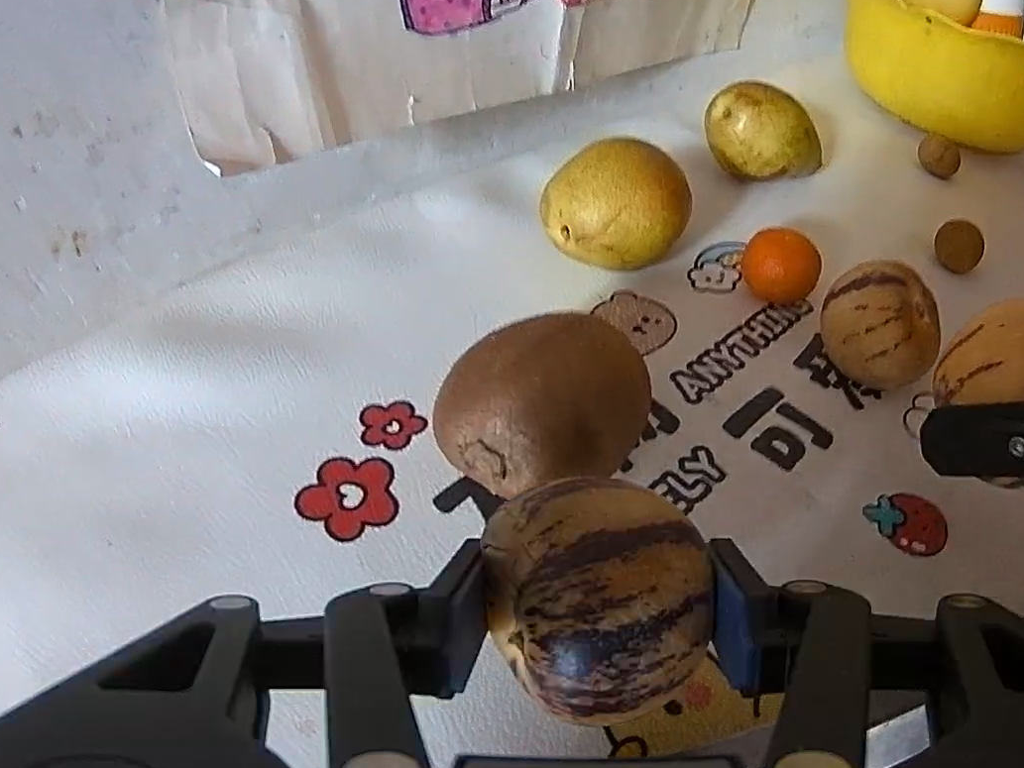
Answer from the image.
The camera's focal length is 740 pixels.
With the purple-striped melon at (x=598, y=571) as reference, camera depth of the yellow bowl at (x=994, y=92): farther.
The way the small orange at (x=779, y=268) must go, vertically in the frame, to land at the purple-striped melon is down.
The photo shows the purple-striped melon, relative to the small orange at (x=779, y=268), on the left.
The yellow bowl at (x=994, y=92) sits, compared with the purple-striped melon, to the right in the photo.
Toward the yellow bowl at (x=994, y=92), the small orange at (x=779, y=268) must move in the image in this vertical direction: up.
With the small orange at (x=779, y=268) as reference, camera depth of the purple-striped melon: closer.
